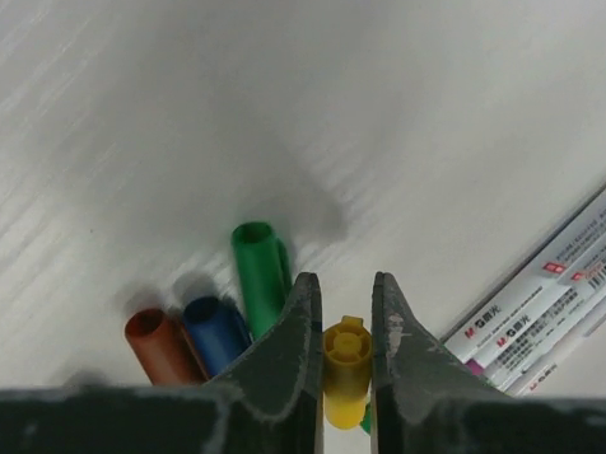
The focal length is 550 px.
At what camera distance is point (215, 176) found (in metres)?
0.131

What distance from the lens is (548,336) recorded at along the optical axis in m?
0.203

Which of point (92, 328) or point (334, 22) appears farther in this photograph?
point (92, 328)

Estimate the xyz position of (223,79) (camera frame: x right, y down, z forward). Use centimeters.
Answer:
(-1.7, -3.2, 12.0)

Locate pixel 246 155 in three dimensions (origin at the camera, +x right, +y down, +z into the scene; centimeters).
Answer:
(-1.3, -1.7, 13.1)

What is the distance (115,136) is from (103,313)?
0.153 feet

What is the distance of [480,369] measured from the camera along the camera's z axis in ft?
0.651

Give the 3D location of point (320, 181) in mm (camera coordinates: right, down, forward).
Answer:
(5, -12, 142)

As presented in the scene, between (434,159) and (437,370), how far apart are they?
0.271 ft

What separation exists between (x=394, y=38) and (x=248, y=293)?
0.072 meters

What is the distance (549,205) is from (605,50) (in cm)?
5.3

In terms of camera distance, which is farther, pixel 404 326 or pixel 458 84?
pixel 458 84

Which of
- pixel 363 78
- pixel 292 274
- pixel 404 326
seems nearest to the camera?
pixel 404 326

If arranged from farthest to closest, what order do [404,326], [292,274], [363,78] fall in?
[292,274]
[363,78]
[404,326]

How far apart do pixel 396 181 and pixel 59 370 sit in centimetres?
10.0

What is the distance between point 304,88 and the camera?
0.417 feet

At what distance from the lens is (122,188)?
0.411ft

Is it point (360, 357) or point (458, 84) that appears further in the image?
point (458, 84)

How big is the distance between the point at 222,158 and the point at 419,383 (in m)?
0.074

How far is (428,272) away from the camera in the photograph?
175mm

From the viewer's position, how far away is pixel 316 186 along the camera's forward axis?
0.467 ft

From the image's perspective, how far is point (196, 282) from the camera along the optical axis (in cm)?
14.6

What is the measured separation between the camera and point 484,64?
0.460 feet
